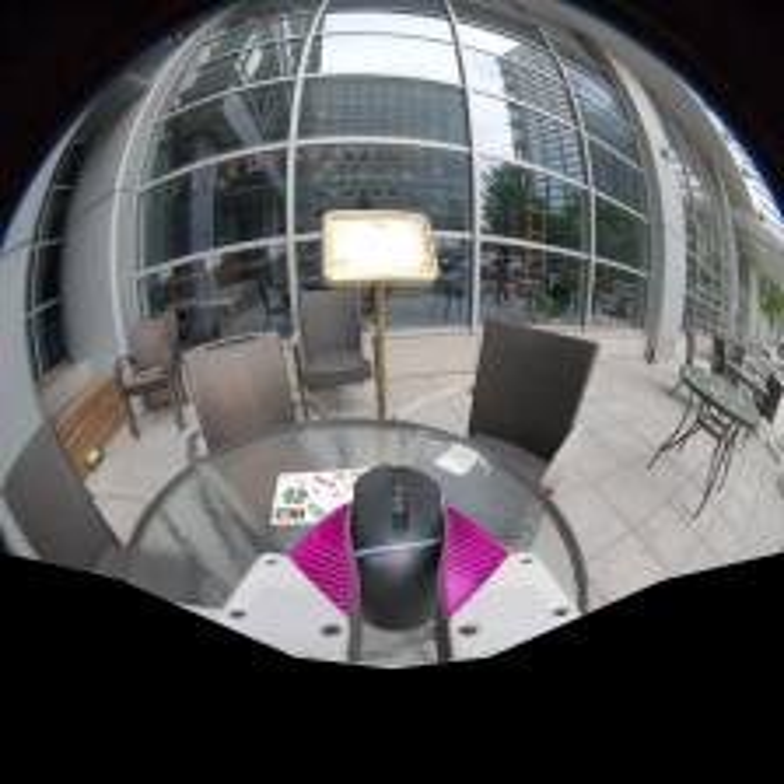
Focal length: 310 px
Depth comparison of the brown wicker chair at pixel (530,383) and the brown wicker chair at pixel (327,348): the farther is the brown wicker chair at pixel (327,348).
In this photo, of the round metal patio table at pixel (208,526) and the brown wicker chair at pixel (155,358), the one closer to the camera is the round metal patio table.
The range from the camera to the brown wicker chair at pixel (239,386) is 133.1 cm.
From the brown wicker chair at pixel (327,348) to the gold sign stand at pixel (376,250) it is 157.6 cm.
